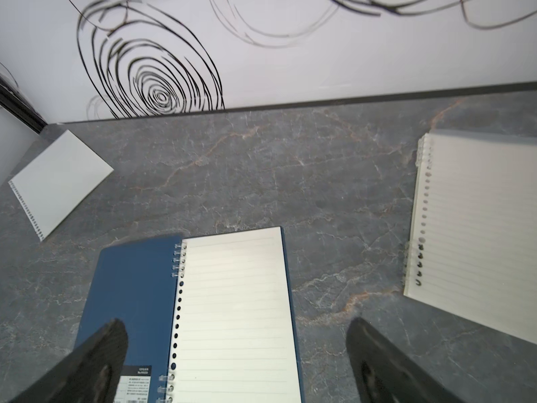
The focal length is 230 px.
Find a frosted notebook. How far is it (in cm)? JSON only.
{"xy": [493, 223], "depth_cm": 23.9}
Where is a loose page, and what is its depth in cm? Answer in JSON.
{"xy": [61, 178], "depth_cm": 48.8}
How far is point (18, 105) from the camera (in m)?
0.608
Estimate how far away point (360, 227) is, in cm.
27.7
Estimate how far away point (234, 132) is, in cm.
41.6
